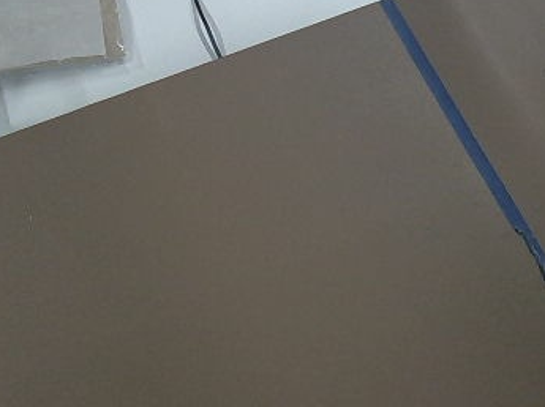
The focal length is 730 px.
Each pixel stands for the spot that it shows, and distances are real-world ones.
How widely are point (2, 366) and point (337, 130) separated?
0.27 meters

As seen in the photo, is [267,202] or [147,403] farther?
[267,202]

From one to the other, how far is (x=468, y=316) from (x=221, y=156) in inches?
7.64

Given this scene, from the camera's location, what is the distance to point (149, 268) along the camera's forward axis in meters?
0.48

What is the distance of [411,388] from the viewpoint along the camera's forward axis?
1.478 ft

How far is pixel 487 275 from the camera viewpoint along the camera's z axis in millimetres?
478

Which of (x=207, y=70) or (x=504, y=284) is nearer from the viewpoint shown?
(x=504, y=284)

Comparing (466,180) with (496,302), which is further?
(466,180)

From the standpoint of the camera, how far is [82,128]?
1.688 feet

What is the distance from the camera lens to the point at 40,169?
1.649ft

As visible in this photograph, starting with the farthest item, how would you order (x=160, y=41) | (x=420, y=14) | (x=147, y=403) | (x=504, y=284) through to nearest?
1. (x=160, y=41)
2. (x=420, y=14)
3. (x=504, y=284)
4. (x=147, y=403)

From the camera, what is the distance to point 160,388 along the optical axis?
1.473 ft

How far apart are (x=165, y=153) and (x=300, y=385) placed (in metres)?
0.18

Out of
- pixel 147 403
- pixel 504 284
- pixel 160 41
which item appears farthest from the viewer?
pixel 160 41

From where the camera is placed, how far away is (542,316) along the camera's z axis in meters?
0.47

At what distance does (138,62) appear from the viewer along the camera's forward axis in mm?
656

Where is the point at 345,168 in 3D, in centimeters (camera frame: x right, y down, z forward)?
(5.0, -2.4, 50.5)

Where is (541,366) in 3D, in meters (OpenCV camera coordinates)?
(0.166, 0.101, 0.456)

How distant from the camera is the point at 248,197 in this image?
19.54 inches

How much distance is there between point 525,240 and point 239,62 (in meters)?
0.23

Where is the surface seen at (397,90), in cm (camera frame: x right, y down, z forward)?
(8.9, -8.1, 52.7)

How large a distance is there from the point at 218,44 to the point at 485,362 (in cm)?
36.5

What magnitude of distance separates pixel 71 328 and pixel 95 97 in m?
0.25
